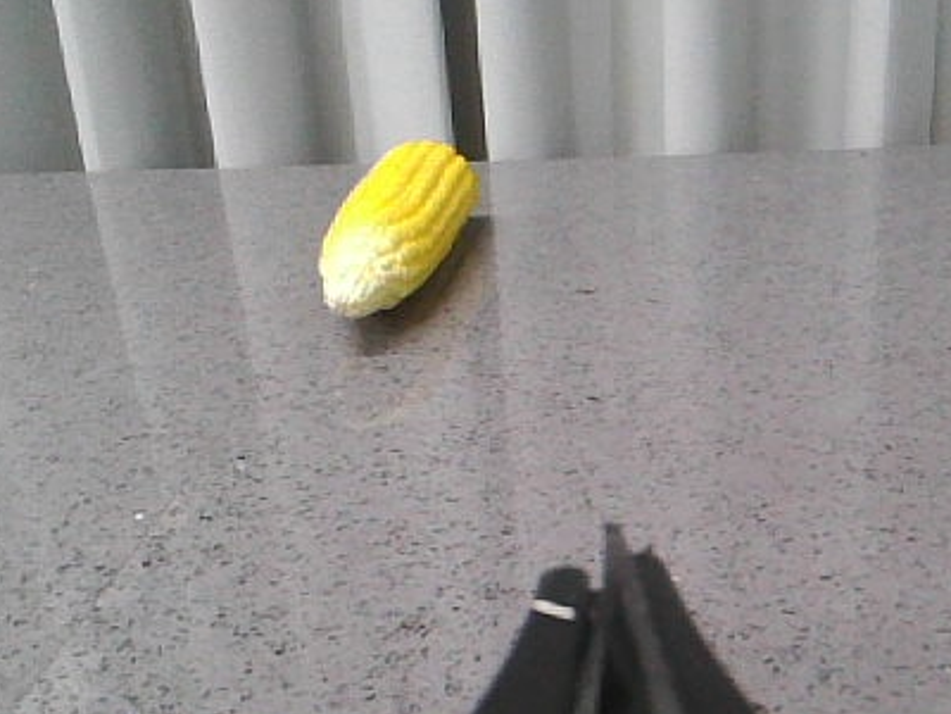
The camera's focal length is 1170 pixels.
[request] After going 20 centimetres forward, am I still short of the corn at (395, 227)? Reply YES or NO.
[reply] YES
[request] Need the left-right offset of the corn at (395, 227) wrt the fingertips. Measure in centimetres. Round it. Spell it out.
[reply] left by eight centimetres
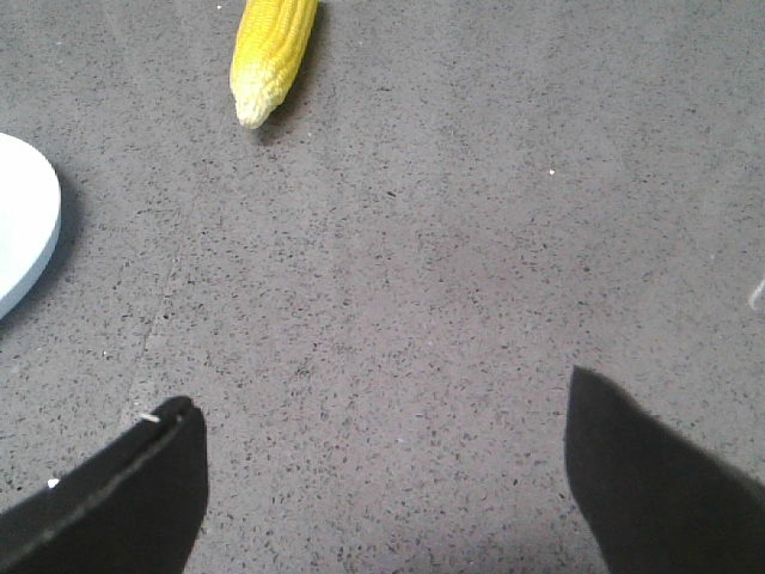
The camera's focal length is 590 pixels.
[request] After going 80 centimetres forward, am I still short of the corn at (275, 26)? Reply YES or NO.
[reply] NO
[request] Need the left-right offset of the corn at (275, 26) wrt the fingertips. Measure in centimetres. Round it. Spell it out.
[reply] left by eight centimetres
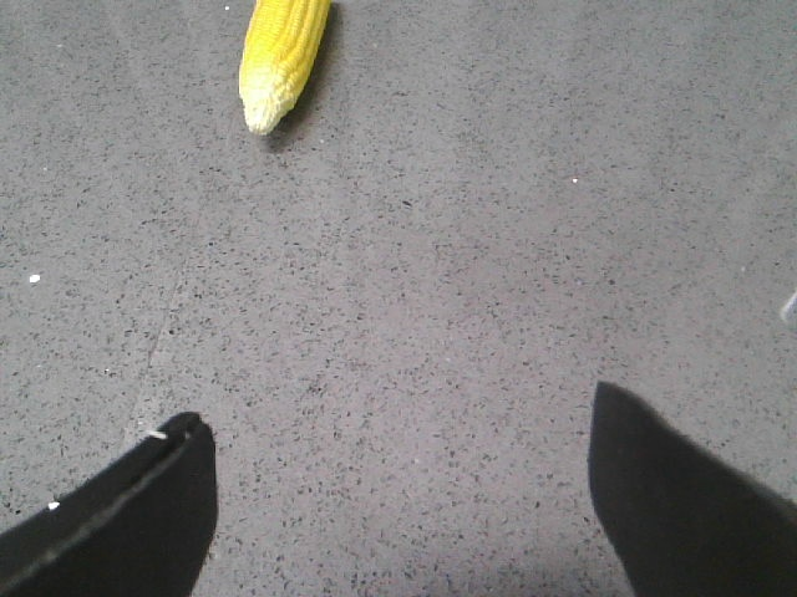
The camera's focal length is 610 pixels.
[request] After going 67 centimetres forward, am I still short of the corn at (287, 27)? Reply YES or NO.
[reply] NO
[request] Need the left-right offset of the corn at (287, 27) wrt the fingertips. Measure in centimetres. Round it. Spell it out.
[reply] left by eight centimetres
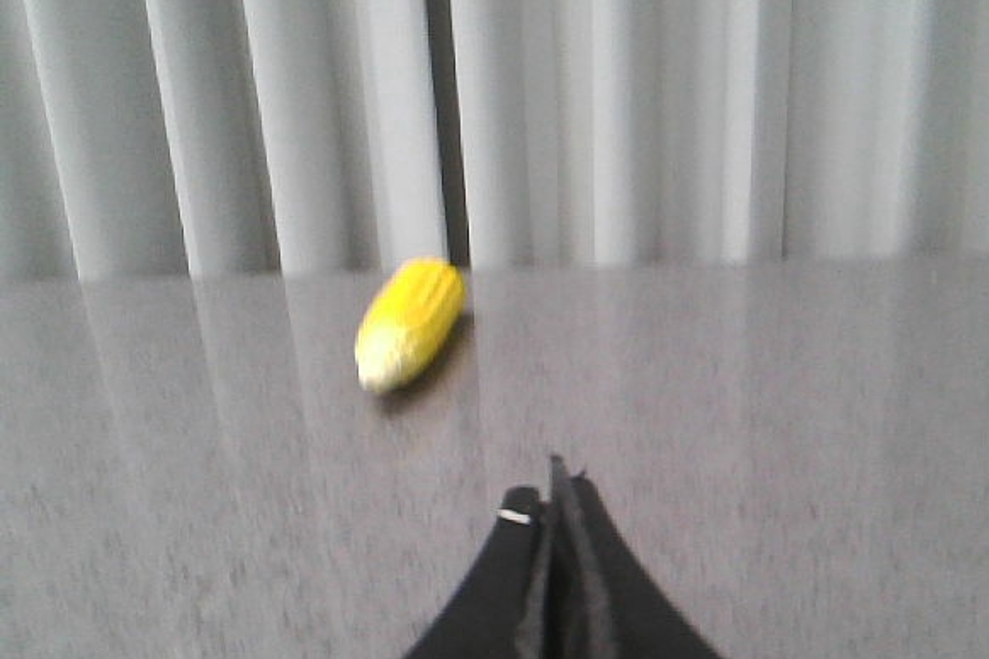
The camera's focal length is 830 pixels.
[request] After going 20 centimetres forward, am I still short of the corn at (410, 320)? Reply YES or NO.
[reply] YES
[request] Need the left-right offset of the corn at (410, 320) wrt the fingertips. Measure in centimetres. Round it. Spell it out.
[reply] left by eight centimetres
